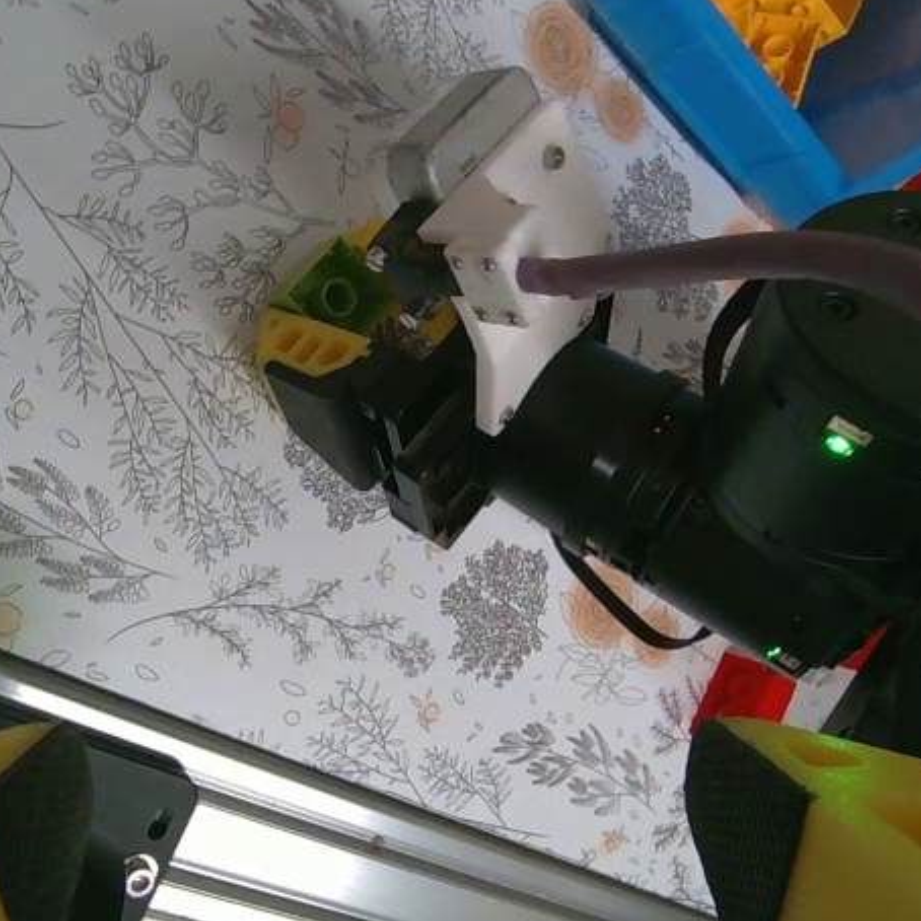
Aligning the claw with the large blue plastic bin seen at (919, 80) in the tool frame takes 0.243 m to the right and 0.075 m up.
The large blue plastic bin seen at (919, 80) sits 0.412 m from the gripper's fingertips.
